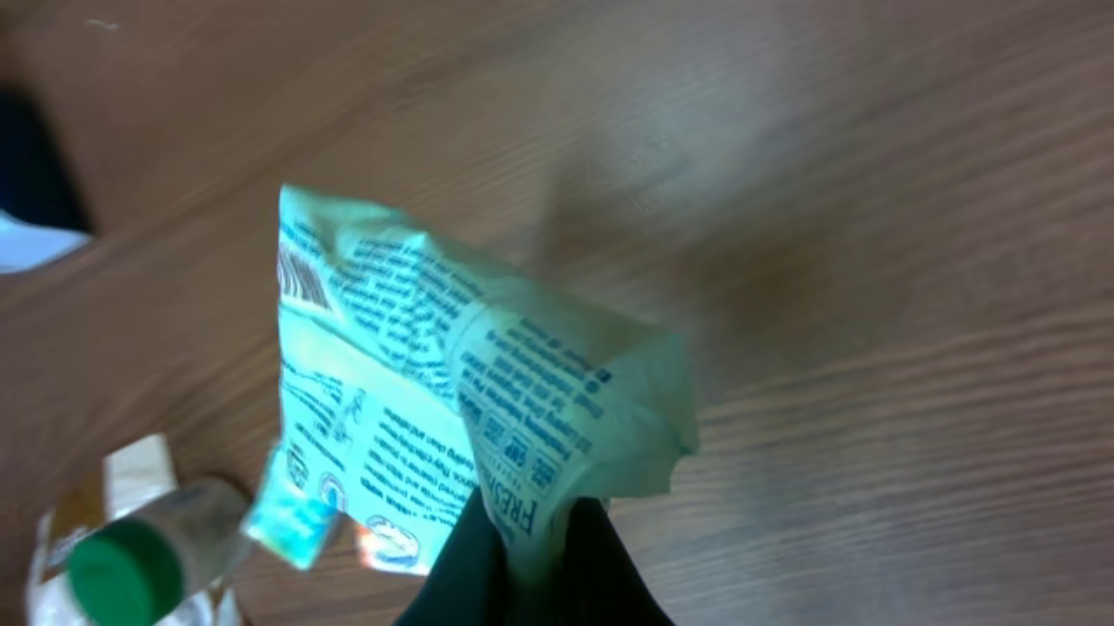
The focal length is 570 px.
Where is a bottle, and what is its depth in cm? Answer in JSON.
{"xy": [167, 548], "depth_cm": 33.1}
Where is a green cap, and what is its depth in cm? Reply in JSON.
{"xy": [122, 566], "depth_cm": 31.5}
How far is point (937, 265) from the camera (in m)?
0.25
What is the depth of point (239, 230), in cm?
35.3
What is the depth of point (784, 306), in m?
0.27
